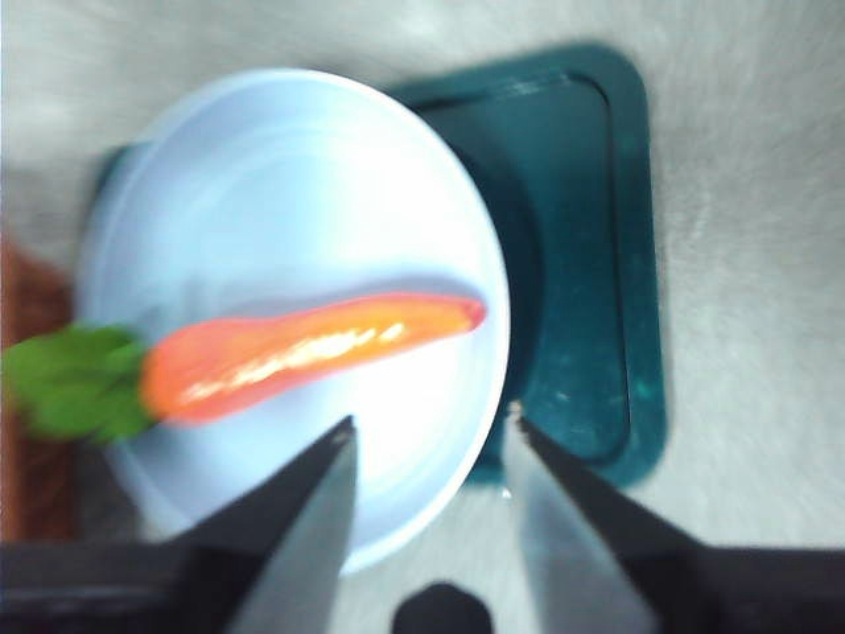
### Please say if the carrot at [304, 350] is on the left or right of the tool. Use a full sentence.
The carrot at [304, 350] is positioned to the gripper's left.

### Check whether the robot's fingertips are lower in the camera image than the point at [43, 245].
Yes.

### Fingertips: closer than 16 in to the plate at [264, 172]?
yes

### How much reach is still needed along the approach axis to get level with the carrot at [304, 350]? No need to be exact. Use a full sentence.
Measured along the approach axis, the fingertips are short of the carrot at [304, 350] by 10 cm.

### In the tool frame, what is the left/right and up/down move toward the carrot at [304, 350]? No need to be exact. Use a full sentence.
The in-plane displacement from the gripper axis to the carrot at [304, 350] amounts to 5 cm left and 2 cm down.

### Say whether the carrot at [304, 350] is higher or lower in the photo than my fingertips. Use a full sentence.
The carrot at [304, 350] is higher in the photo.

